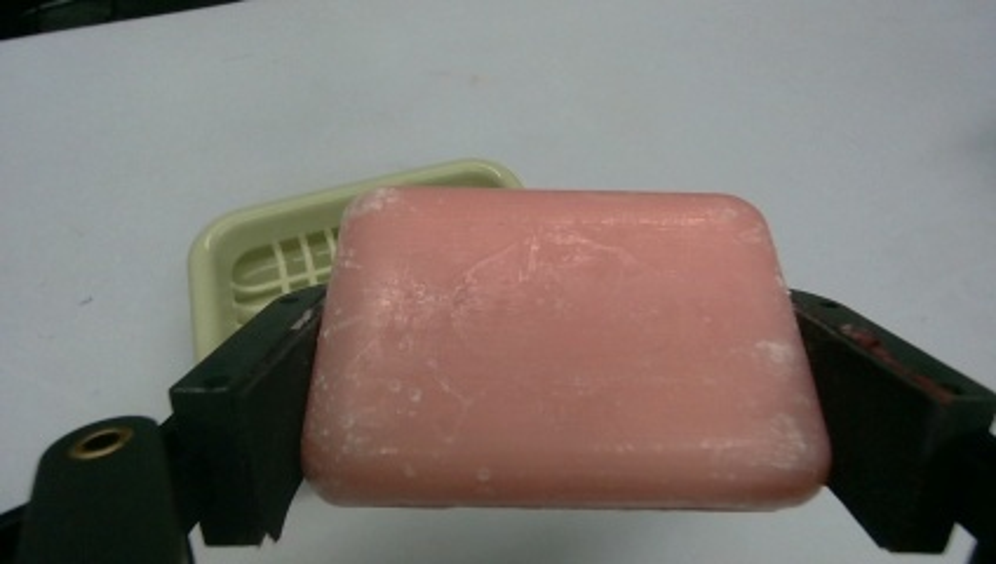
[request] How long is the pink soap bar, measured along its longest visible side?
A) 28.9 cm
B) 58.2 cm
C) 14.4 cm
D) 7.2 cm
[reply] D
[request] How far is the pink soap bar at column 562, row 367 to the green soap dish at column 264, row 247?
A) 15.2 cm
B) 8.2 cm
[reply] A
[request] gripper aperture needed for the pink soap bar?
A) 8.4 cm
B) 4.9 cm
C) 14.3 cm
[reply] B
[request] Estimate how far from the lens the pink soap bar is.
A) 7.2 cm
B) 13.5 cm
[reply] A
